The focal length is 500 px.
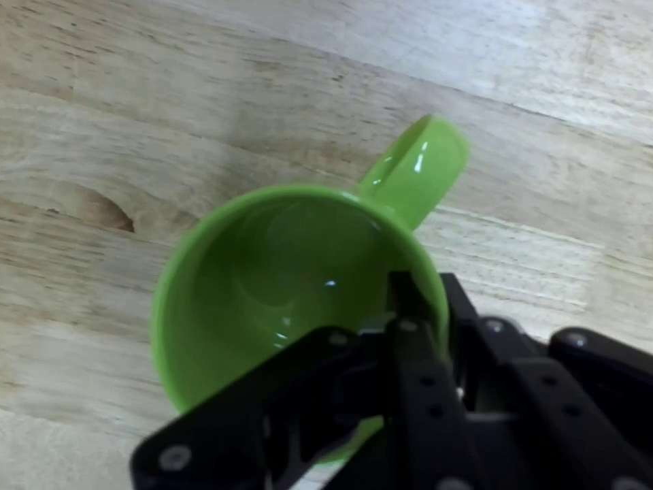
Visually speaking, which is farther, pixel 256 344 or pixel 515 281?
pixel 515 281

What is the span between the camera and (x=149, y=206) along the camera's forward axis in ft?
0.77

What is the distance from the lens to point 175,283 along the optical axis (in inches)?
6.01

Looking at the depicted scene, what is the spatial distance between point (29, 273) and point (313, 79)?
0.532 feet

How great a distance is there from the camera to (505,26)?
0.737 feet

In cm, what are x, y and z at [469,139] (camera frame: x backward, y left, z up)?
(-23.2, -6.7, 4.9)

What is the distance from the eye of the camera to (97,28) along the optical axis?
0.734 ft

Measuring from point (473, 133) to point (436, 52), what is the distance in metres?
0.04

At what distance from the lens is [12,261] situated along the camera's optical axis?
23.9 centimetres

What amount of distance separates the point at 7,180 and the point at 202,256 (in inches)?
4.83

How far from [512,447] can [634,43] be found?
0.709ft

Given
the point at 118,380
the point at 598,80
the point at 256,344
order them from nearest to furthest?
the point at 256,344 → the point at 598,80 → the point at 118,380

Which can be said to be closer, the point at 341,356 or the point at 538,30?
the point at 341,356

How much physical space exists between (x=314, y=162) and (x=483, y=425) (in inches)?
6.30

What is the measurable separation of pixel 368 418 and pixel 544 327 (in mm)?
152

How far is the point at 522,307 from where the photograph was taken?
244mm

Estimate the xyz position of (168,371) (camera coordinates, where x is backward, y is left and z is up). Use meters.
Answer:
(-0.147, 0.046, -0.037)

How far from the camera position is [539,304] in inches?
9.58

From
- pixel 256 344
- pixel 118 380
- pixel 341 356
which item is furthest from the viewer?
pixel 118 380

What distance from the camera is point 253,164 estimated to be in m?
0.23

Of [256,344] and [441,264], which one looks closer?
[256,344]

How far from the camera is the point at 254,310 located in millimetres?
223

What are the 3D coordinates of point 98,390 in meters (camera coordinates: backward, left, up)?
(-0.249, 0.113, -0.072)
